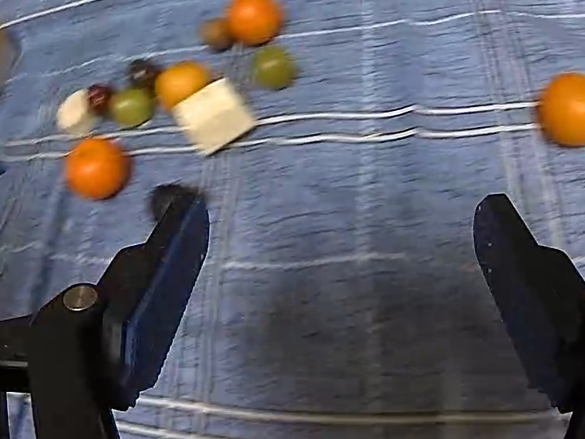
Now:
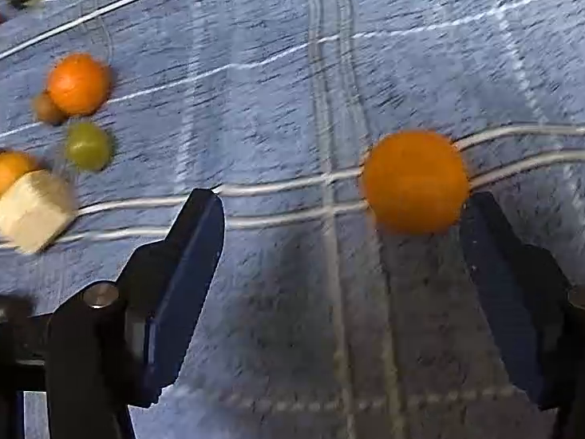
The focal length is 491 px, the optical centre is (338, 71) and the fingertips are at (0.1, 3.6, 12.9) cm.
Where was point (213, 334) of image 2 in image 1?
[415, 214]
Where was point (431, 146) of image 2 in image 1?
out of view
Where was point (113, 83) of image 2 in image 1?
[283, 22]
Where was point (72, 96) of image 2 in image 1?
[253, 25]
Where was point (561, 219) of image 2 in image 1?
out of view
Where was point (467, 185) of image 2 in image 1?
out of view
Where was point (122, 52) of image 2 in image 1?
out of view
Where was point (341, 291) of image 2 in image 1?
[517, 184]
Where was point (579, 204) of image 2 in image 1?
out of view
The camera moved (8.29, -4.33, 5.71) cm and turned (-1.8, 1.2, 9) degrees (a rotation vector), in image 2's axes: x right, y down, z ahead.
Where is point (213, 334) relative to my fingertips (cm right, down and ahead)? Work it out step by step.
In image 1: (415, 214)
Lens distortion: too large to triangulate
Depth by eye ≈ 15.6 cm
Right of the camera ≈ -4.6 cm
Down from the camera ≈ 9.6 cm
Offset = (right, down, depth) − fingertips = (-4.6, 9.6, 15.6) − (0.1, 3.6, 12.9) = (-4.7, 6.0, 2.7) cm
If I closed now, would that point be between the fingertips? no
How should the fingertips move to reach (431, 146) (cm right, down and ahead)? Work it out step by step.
In image 1: out of view, so can't triangulate
Depth by eye ≈ 15.3 cm
Right of the camera = (x − centre x) × depth / focal length = (431 − 338) × 15.3 / 491 = 2.9 cm
Down from the camera = (y − centre y) × depth / focal length = (146 − 71) × 15.3 / 491 = 2.3 cm
Offset = (right, down, depth) − fingertips = (2.9, 2.3, 15.3) − (0.1, 3.6, 12.9) = (2.8, -1.3, 2.4) cm
If I closed now, would that point be between the fingertips? no
